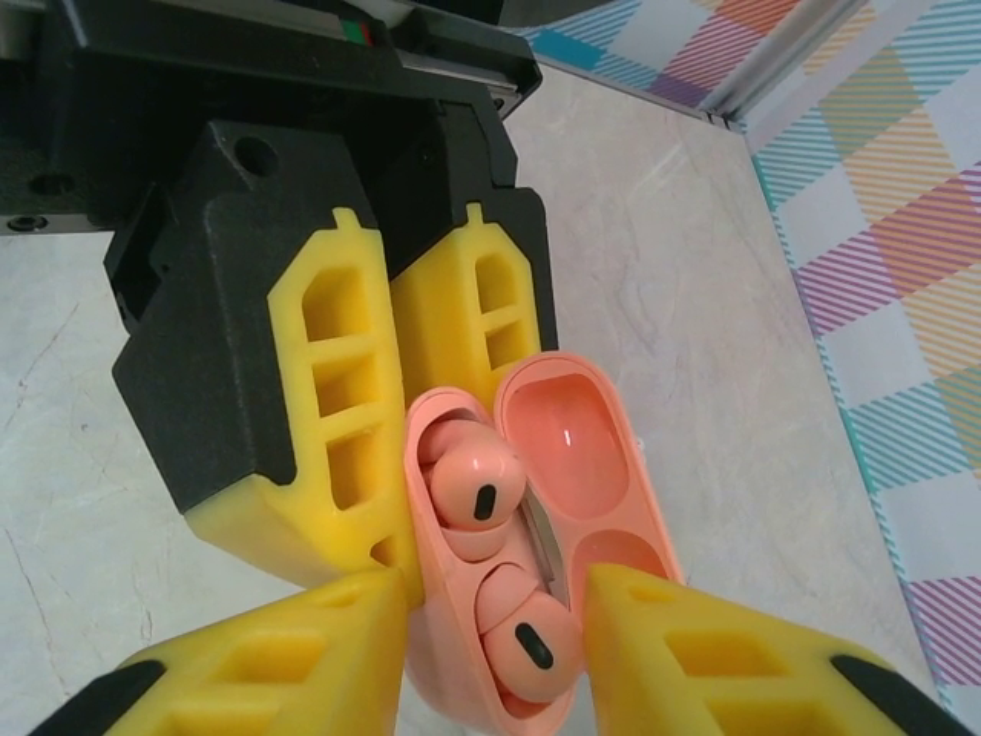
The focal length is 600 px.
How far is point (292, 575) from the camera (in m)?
0.093
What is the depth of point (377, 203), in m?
0.113
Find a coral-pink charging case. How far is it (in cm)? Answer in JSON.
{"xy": [560, 414], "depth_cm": 10.5}
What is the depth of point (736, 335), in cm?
58.8
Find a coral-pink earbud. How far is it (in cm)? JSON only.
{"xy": [529, 632], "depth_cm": 9.4}
